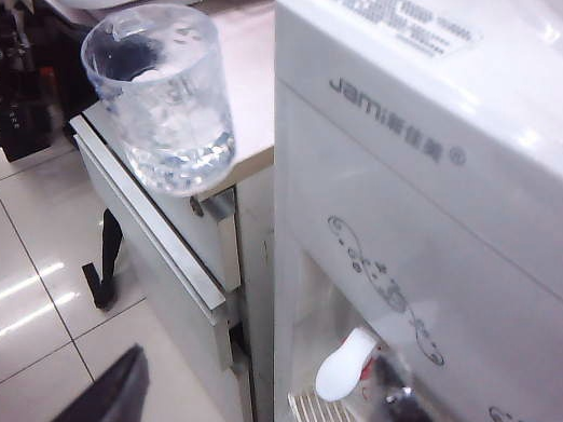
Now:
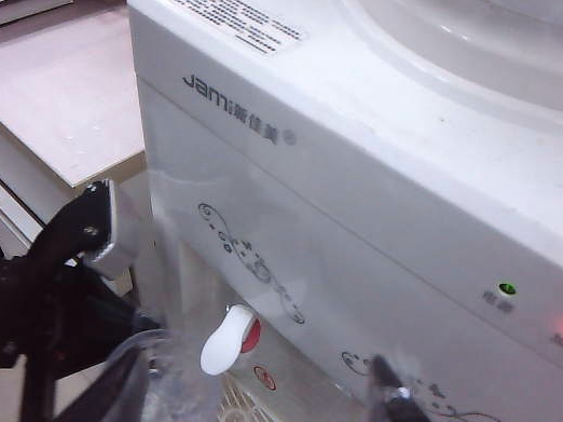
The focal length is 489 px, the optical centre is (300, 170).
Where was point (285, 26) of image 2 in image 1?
[453, 24]
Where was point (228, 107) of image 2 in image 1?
[380, 116]
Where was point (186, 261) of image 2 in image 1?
[304, 272]
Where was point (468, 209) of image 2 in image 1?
out of view
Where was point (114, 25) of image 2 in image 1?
[241, 24]
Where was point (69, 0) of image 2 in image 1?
out of view
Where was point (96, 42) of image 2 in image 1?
[222, 40]
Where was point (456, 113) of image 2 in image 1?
out of view
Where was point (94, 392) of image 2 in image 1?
on the gripper
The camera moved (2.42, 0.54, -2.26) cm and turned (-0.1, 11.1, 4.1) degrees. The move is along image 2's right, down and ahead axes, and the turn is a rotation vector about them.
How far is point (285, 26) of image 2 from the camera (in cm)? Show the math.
Same point in image 1: (453, 24)
Lens distortion: small
Corrected for the turn = (453, 24) rotated by (0.1, -11.1, -4.1) degrees = (344, 22)
Shift in x = 344 - 285 = 59 px
Pixels from centre = 344 - 300 = 44 px
Depth = (focal length · move right - pixels from centre · move ahead) / shift = (489 · 2.42 - 44 · (-2.26)) / 59 = (1183.38 - (-99.44)) / 59 = 1282.82 / 59 = 21.7 cm
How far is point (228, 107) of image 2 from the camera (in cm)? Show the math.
Same point in image 1: (380, 116)
Lens distortion: small
Corrected for the turn = (380, 116) rotated by (0.1, -11.1, -4.1) degrees = (281, 114)
Shift in x = 281 - 228 = 53 px
Pixels from centre = 281 - 300 = -19 px
Depth = (focal length · move right - pixels from centre · move ahead) / shift = (489 · 2.42 - (-19) · (-2.26)) / 53 = (1183.38 - 42.94) / 53 = 1140.44 / 53 = 21.5 cm
